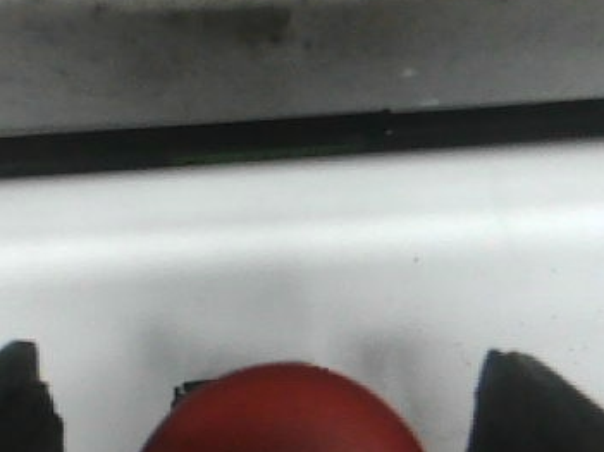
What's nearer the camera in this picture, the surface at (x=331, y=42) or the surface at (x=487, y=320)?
the surface at (x=331, y=42)
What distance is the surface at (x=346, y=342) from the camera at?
180 millimeters
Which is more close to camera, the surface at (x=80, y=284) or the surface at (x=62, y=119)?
the surface at (x=62, y=119)
